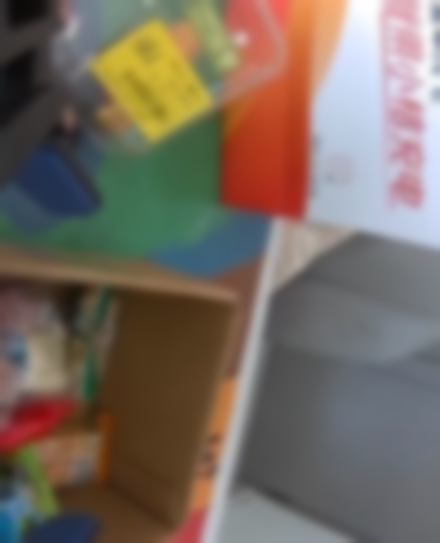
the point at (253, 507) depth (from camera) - 187 cm
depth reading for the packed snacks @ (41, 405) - 25 cm
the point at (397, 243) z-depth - 83 cm
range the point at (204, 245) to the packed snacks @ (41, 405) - 20 cm
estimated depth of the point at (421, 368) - 169 cm
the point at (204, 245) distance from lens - 40 cm
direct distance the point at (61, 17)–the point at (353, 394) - 190 cm
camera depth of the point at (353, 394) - 183 cm
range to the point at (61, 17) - 9 cm
